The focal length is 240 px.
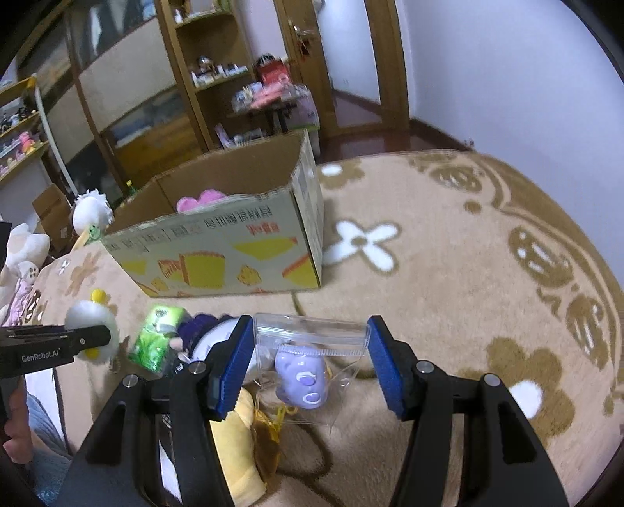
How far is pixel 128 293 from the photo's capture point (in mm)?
291

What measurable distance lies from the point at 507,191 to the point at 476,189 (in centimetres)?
7.1

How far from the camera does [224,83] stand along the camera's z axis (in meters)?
1.08

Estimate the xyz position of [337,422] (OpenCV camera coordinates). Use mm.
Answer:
(18, 115, 141)

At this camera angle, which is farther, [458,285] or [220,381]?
[458,285]

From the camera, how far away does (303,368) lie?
10.6cm

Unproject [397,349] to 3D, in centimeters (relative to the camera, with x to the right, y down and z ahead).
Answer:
(3.4, 3.5, 8.6)

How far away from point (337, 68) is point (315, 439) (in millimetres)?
2664

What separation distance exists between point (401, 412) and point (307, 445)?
0.11 metres

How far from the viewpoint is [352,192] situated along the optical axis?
328 mm

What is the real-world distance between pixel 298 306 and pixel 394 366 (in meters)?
0.15

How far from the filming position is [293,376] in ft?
0.35

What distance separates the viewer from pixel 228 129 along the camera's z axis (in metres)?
1.29

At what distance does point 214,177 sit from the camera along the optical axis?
0.966 ft

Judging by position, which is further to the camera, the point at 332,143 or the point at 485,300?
the point at 332,143

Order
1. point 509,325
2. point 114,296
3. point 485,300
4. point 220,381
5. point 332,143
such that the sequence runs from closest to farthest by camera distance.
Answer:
point 220,381
point 509,325
point 485,300
point 114,296
point 332,143

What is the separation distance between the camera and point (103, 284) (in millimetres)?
325
